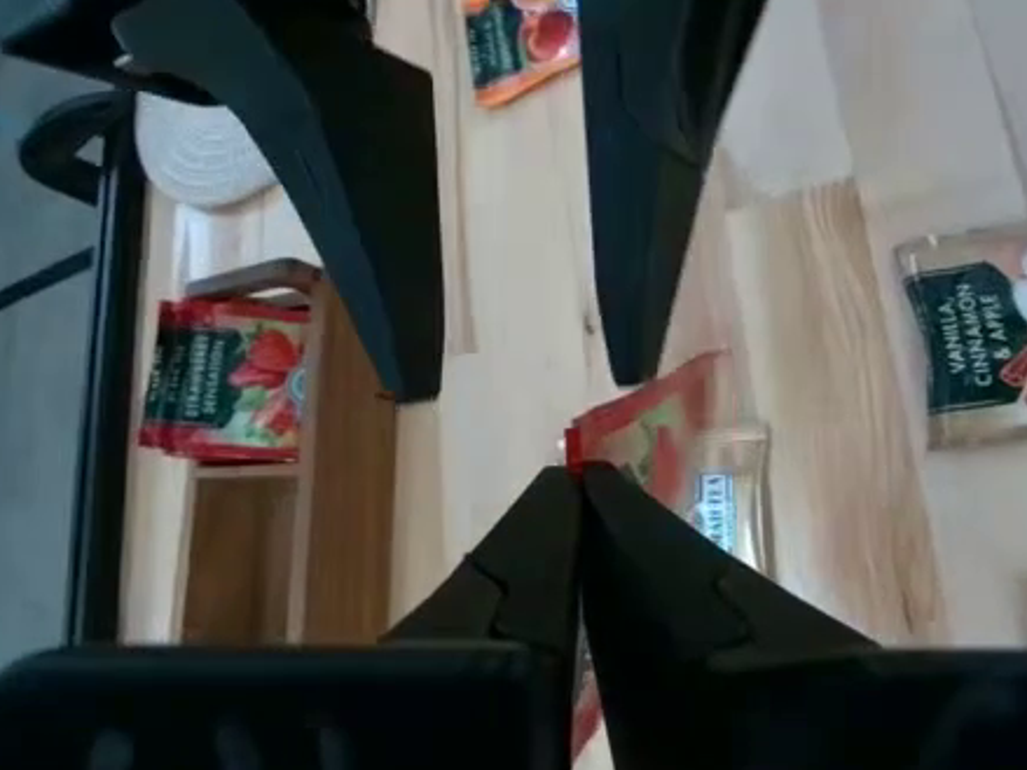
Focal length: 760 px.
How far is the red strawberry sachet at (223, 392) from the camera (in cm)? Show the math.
Real size: about 6.6 cm
Opposite edges: (216, 459), (234, 301)
Size in pixels = sqrt((234 - 216)^2 + (459 - 301)^2) = 159 px
Depth = focal length * real size / size in pixels = 760 * 6.6 / 159 = 31.5 cm
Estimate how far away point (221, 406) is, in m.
0.31
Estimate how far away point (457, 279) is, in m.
0.34
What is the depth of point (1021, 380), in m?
0.21
